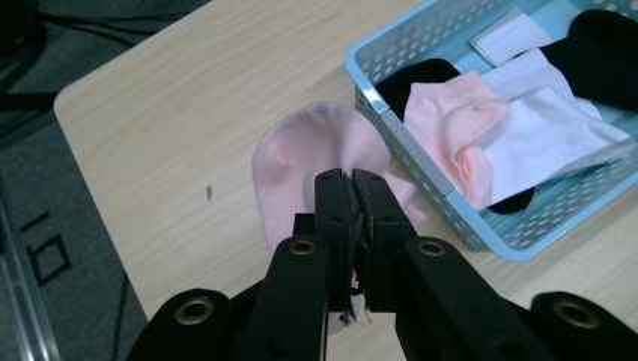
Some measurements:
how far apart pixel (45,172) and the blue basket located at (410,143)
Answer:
roughly 129.2 cm
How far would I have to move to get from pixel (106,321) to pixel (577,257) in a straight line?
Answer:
roughly 112.5 cm
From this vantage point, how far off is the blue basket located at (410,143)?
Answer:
About 25.0 cm from the camera.
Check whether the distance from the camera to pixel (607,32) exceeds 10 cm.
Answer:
Yes.
